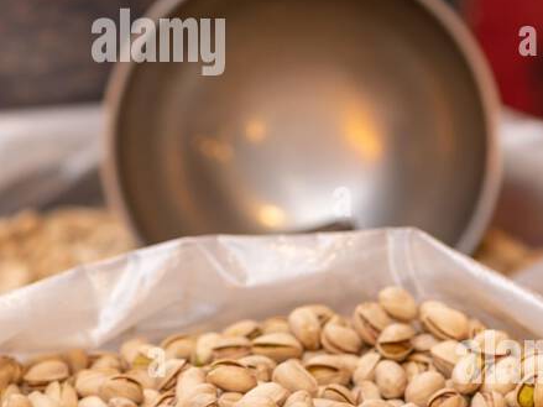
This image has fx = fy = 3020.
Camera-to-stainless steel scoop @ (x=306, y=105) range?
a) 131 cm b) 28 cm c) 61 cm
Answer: a)
